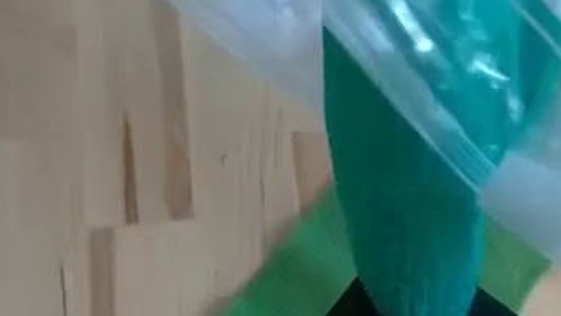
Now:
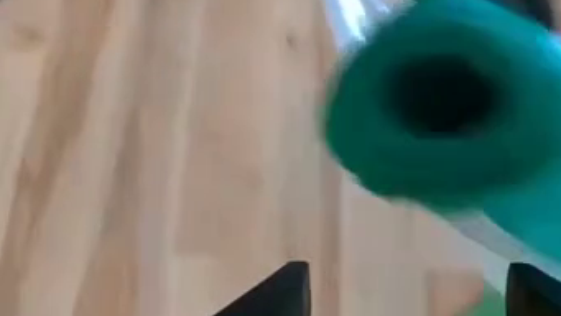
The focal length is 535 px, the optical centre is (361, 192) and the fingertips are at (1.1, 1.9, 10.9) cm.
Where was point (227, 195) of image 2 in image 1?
[30, 57]
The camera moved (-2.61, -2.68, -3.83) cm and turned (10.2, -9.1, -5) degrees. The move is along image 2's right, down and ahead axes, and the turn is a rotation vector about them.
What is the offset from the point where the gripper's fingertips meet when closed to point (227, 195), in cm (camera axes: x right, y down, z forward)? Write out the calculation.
Match in image 1: (30, 57)
Lens distortion: small
With the camera's turn undone = (30, 57) rotated by (-10.2, 9.1, 5) degrees = (153, 140)
Shift in x = 153 − 227 = -74 px
Pixels from centre = 153 − 361 = -208 px
Depth = (focal length × move right − pixels from centre × move ahead) ÷ shift = (535 × (-2.61) − (-208) × (-3.83)) ÷ (-74) = (-1396.35 − 796.64) ÷ (-74) = -2192.99 ÷ (-74) = 29.6 cm
Right of the camera = (x − centre x) × depth ÷ focal length = (227 − 361) × 29.6 ÷ 535 = -7.4 cm
Down from the camera = (y − centre y) × depth ÷ focal length = (195 − 192) × 29.6 ÷ 535 = 0.2 cm
From the fingertips = (right, down, depth) − fingertips = (-7.4, 0.2, 29.6) − (1.1, 1.9, 10.9) = (-8.5, -1.7, 18.7) cm
Is that point where the fingertips would close? no
